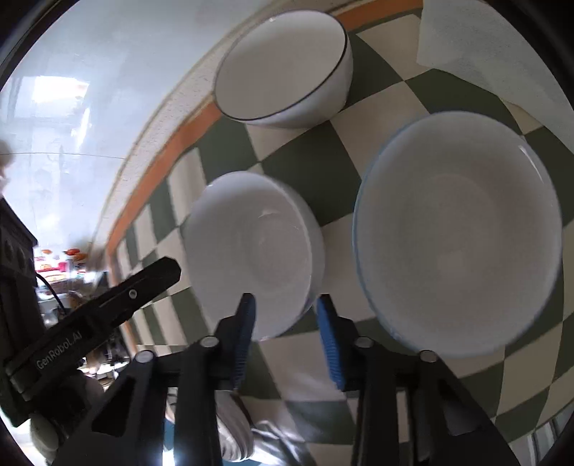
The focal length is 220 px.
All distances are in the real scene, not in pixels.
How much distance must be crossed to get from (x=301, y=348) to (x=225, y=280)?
8.7 cm

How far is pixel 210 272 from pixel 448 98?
0.774ft

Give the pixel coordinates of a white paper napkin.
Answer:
(484,47)

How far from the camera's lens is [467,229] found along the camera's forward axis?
109 millimetres

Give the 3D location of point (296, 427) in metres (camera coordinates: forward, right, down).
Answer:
(0.183, 0.012, 0.199)

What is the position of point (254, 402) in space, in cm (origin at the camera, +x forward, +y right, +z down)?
(20.7, -3.6, 17.9)

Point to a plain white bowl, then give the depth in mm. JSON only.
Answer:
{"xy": [251, 251], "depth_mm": 188}

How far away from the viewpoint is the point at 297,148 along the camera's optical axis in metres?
0.166

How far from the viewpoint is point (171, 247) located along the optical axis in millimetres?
258

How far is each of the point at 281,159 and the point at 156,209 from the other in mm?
206

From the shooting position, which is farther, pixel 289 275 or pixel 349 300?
pixel 289 275

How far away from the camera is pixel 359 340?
0.077 m

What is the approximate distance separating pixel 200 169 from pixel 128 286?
0.169m

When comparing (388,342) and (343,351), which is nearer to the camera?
(343,351)

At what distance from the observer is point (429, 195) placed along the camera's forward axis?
0.121 metres

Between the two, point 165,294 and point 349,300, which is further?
point 165,294

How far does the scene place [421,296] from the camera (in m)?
0.124

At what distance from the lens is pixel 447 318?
114 millimetres

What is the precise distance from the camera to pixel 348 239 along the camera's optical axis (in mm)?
151
